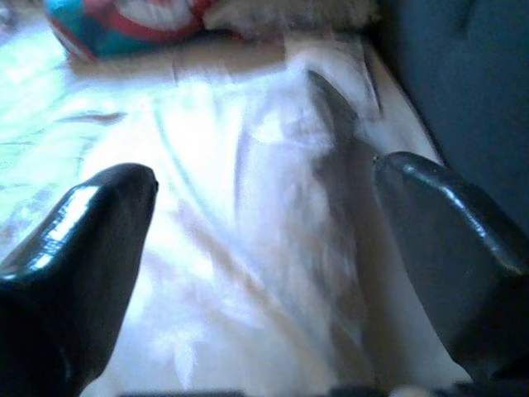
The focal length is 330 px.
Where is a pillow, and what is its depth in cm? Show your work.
Pixel: (254, 18)
Edge pixels: (203, 19), (375, 19)
Apparent span = 375 - 203 = 172 px
Physical span ≈ 41.3 cm
Distance from the camera = focal length × physical span / apparent span = 330 × 41.3 / 172 = 79.2 cm
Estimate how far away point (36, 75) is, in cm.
88.4
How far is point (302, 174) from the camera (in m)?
0.360
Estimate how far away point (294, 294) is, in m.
0.260
